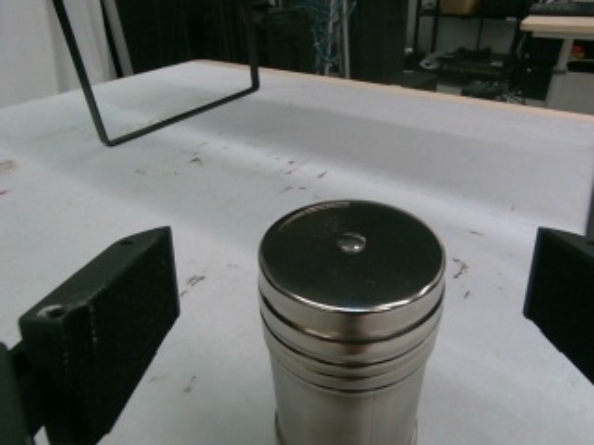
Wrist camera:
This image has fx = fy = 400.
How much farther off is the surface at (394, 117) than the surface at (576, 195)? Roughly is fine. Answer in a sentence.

How much farther the surface at (394, 117) is than the surface at (576, 195) from the camera: 133 millimeters.

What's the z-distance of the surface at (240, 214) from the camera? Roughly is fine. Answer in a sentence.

The camera is separated from the surface at (240, 214) by 250 millimeters.

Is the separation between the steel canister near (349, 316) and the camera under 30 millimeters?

no

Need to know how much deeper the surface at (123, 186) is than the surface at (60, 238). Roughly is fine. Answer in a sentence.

Along the optical axis, the surface at (123, 186) is offset behind the surface at (60, 238) by 51 millimeters.

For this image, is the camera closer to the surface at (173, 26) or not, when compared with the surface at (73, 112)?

no

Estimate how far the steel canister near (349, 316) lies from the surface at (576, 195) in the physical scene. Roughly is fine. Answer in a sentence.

The 3D distance between the surface at (576, 195) and the steel canister near (349, 316) comes to 247 millimeters.

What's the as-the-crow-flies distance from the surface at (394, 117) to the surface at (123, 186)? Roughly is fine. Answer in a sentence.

Taking depth into account, the surface at (394, 117) and the surface at (123, 186) are 246 millimeters apart.

